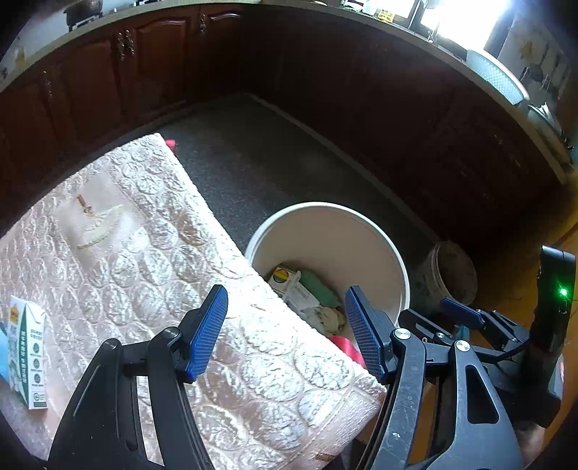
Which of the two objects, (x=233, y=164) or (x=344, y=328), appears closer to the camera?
(x=344, y=328)

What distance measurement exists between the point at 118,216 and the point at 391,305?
1.385 feet

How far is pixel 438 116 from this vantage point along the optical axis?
64.3 cm

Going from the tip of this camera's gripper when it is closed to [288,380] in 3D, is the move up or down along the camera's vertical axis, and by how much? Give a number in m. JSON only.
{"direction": "down", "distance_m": 0.061}

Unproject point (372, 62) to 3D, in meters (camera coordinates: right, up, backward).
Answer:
(0.379, 0.757, -0.692)

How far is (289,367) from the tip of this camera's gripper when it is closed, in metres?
0.055

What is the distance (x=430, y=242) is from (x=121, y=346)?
122.0cm

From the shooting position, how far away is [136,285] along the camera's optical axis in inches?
6.64

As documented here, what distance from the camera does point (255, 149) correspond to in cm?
110.6

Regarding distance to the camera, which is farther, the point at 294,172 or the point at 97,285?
the point at 294,172

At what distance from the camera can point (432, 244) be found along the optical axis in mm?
974

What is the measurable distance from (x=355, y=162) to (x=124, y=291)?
117.3 cm

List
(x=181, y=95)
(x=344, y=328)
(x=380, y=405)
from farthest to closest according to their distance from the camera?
(x=181, y=95)
(x=344, y=328)
(x=380, y=405)

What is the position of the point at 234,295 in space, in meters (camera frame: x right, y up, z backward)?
(-0.040, -0.047, -0.170)

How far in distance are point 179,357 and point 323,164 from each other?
116.6 cm

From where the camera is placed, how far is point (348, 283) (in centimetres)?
48.8

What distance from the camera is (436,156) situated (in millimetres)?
751

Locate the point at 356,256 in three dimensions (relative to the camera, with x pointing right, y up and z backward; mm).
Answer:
(142, -41, -431)

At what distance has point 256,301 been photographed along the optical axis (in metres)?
0.170

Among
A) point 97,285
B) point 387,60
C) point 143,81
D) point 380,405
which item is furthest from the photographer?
point 143,81

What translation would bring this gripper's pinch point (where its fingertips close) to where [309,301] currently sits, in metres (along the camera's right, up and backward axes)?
(0.053, -0.107, -0.343)

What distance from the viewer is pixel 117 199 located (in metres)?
0.209

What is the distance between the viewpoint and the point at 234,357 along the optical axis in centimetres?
14.0

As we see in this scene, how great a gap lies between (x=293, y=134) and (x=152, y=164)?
1129mm

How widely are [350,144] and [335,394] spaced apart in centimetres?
116.0

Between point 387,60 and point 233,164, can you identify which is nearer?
point 387,60

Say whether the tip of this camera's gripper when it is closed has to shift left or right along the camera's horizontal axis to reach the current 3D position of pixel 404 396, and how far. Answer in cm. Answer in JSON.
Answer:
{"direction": "right", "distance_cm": 3.3}
